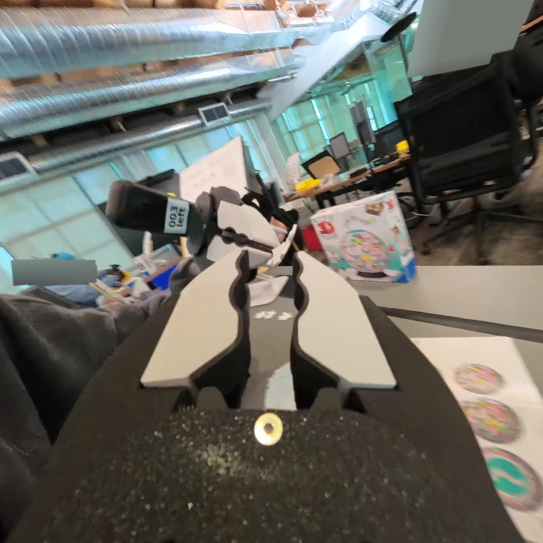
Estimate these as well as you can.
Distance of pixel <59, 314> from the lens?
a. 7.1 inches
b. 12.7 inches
b.
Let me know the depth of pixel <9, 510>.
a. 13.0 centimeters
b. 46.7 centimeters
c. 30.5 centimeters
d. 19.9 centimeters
d.
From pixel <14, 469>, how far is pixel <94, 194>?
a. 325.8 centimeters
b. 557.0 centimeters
b.
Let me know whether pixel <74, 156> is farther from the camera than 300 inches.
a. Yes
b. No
b.
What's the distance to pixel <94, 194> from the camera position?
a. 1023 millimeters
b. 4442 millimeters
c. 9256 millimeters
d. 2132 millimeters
b.
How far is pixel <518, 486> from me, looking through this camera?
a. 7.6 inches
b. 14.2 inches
a.
